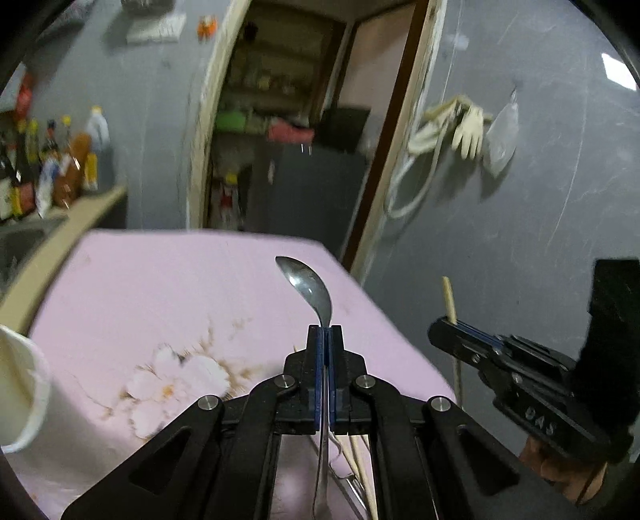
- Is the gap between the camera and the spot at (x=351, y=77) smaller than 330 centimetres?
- yes
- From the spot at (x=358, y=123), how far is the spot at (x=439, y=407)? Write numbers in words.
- one hundred thirty-two centimetres
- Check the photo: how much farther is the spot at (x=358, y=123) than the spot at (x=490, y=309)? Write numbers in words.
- forty-seven centimetres
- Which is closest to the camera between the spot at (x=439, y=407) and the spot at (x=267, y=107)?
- the spot at (x=439, y=407)
